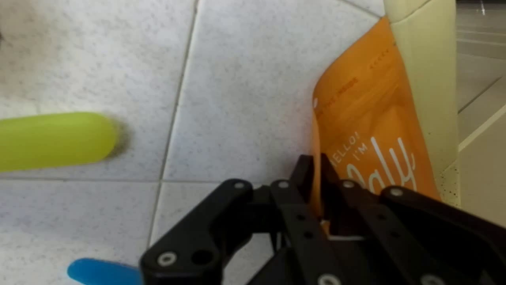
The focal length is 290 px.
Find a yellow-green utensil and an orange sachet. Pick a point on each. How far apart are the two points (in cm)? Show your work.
Yellow-green utensil: pixel (59, 140), depth: about 11.4 cm
Orange sachet: pixel (367, 107), depth: about 16.9 cm
Difference in the image plane: about 14.4 cm
Depth difference = 16.9 - 11.4 = 5.5 cm
Straight-line distance = sqrt(difference in the image plane^2 + depth difference^2) = sqrt(14.4^2 + 5.5^2) = 15.4 cm
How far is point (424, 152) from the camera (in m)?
0.182
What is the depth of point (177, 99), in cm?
13.3
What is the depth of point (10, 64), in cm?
10.3
